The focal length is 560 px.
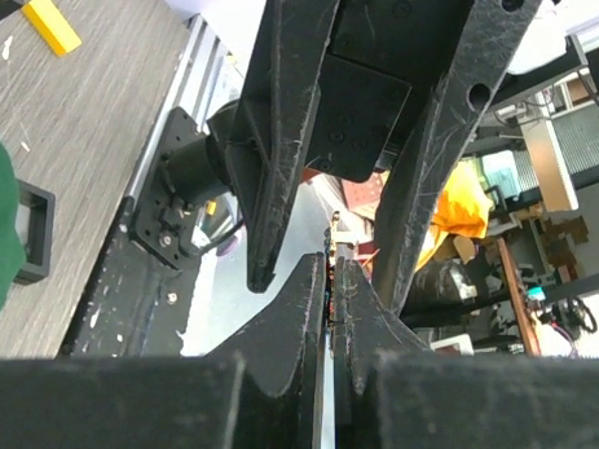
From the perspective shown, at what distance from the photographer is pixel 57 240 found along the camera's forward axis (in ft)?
1.488

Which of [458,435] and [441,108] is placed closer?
[458,435]

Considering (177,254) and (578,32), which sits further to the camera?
(578,32)

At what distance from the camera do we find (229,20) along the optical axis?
0.791 meters

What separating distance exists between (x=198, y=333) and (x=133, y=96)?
10.15 inches

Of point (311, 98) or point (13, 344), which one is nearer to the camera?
point (311, 98)

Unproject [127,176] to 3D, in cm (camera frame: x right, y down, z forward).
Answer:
(-16.6, -4.7, 55.1)

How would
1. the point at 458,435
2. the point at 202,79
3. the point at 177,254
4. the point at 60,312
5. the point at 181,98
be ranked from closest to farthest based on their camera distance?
the point at 458,435, the point at 60,312, the point at 177,254, the point at 181,98, the point at 202,79

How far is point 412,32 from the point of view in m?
0.190

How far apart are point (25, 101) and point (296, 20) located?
376 millimetres

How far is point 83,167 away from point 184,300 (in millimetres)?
156

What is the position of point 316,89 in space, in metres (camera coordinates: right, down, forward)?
(0.005, -0.042, 0.173)

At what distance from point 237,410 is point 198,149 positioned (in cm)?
54.9

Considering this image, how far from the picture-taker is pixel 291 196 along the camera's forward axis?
0.169 m

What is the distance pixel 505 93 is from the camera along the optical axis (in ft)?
1.749

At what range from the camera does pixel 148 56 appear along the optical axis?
0.652m

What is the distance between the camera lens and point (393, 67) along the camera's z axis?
0.198 meters

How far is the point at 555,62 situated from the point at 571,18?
1.111 ft

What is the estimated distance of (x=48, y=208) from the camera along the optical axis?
0.434 m

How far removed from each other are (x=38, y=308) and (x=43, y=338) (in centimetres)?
2.2

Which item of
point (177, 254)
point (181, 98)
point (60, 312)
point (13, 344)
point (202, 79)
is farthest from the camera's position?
point (202, 79)

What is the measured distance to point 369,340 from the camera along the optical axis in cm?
8.5

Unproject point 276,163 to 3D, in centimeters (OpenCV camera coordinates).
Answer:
(-0.7, -1.8, 16.8)
